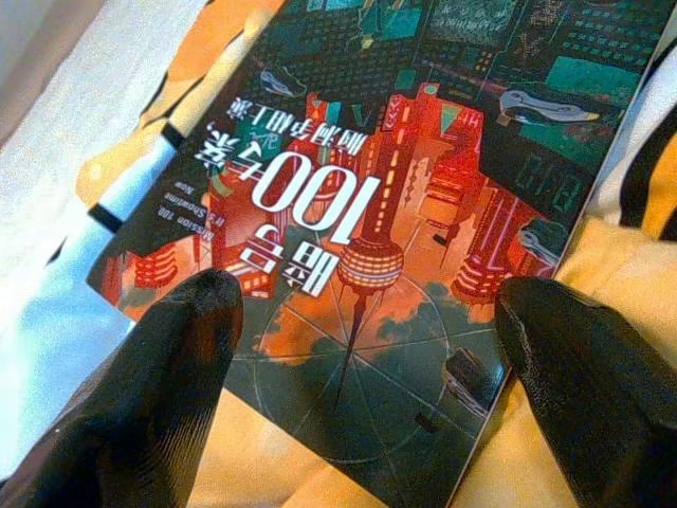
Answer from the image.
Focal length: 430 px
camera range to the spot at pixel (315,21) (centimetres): 17.0
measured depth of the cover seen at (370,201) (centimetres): 13.1
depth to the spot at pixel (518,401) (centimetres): 9.9
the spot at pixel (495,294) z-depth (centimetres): 10.9
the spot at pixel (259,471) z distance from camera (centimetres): 11.3
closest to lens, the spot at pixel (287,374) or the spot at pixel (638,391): spot at pixel (638,391)
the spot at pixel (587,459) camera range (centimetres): 7.0
